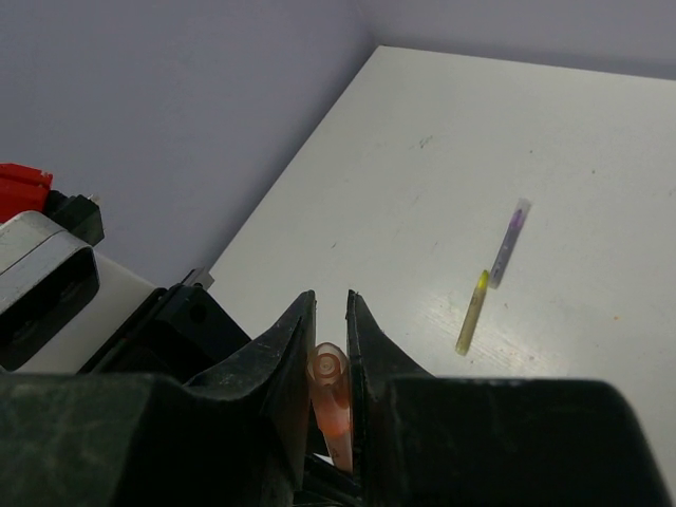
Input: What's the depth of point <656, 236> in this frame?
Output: 0.432m.
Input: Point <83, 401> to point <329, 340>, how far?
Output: 0.559m.
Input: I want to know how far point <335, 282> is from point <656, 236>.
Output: 0.395m.
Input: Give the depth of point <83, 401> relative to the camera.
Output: 0.034m.
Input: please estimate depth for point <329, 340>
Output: 0.581m.
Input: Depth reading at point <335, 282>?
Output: 0.620m.
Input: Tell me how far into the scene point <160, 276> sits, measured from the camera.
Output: 0.748m.
